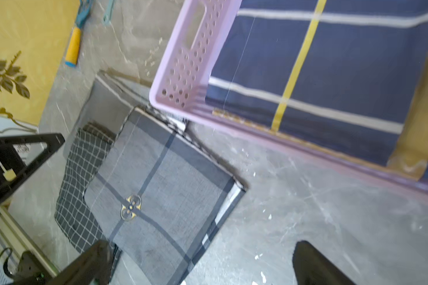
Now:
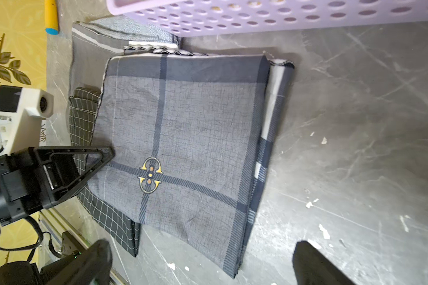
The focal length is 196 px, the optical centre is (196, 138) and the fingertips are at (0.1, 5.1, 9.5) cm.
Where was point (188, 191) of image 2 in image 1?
[154, 230]
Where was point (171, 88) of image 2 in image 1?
[170, 155]
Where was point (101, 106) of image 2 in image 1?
[117, 140]
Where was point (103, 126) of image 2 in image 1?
[112, 154]
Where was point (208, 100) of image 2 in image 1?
[191, 179]
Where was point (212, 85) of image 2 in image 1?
[197, 172]
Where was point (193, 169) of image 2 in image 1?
[163, 216]
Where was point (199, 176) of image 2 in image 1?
[166, 223]
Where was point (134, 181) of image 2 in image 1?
[117, 206]
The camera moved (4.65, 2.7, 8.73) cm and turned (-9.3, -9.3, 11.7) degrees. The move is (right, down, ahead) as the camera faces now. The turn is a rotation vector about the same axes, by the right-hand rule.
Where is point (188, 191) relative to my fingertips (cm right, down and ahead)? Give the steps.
Same point in image 1: (154, 230)
Lens distortion: small, but non-square pixels can throw off triangulation
Depth ≈ 22.1 cm
Right of the camera ≈ -0.9 cm
Down from the camera ≈ 5.5 cm
From the fingertips = (right, down, depth) - fingertips = (-0.9, 5.5, 22.1) - (0.1, 5.1, 9.5) = (-1.0, 0.4, 12.6) cm
Is that point where the fingertips would close? no
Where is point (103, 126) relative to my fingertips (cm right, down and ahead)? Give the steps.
Same point in image 1: (112, 154)
Lens distortion: small
Corrected for the turn = (112, 154) rotated by (9.3, 9.3, -11.7) degrees = (149, 135)
Shift in x = 149 - 103 = 46 px
Pixels from centre = 149 - 196 = -47 px
Depth = (focal length * move right - pixels from centre * move ahead) / shift = (196 * 4.65 - (-47) * 8.73) / 46 = (911.4 - (-410.31)) / 46 = 1321.71 / 46 = 28.7 cm
Right of the camera ≈ -13.8 cm
Down from the camera ≈ -1.6 cm
From the fingertips = (right, down, depth) - fingertips = (-13.8, -1.6, 28.7) - (0.1, 5.1, 9.5) = (-13.9, -6.7, 19.2) cm
Is that point where the fingertips would close? no
